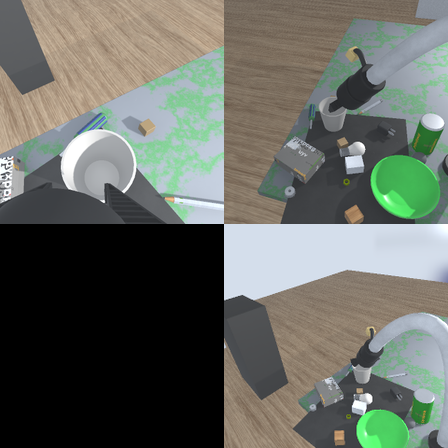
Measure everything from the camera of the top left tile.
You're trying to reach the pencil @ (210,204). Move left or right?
Should be right.
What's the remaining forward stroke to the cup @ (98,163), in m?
Estimated 0.125 m.
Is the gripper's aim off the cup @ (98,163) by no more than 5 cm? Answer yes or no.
yes
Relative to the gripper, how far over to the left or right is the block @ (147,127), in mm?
Best guess: 105 mm to the right.
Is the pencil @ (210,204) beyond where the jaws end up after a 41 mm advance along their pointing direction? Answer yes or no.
yes
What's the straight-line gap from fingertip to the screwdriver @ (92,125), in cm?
It measures 15.6 cm.
